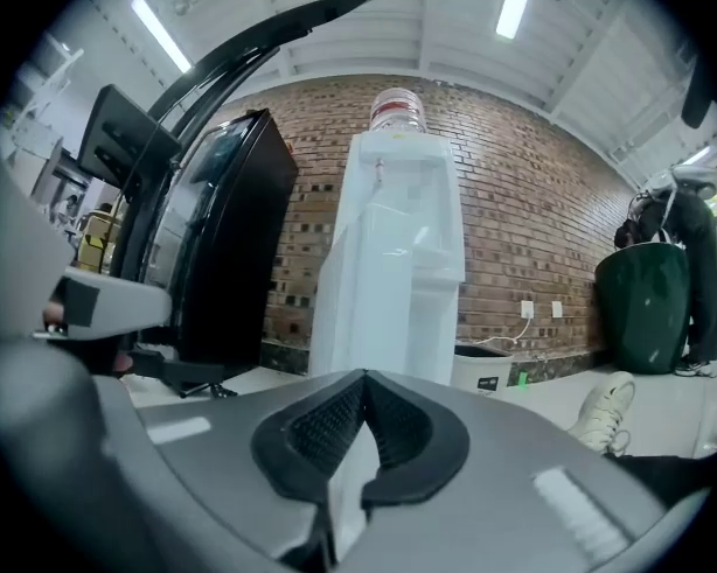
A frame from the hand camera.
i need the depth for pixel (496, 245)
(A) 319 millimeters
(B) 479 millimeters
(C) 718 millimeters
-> C
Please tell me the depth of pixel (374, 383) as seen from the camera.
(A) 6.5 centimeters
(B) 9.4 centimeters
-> B
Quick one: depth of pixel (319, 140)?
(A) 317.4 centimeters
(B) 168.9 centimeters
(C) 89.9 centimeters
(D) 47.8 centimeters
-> C
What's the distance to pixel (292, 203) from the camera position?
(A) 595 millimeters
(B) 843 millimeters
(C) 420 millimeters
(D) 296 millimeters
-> B
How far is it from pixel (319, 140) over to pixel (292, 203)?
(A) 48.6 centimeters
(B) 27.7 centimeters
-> A
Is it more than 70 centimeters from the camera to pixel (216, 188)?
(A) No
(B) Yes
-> A
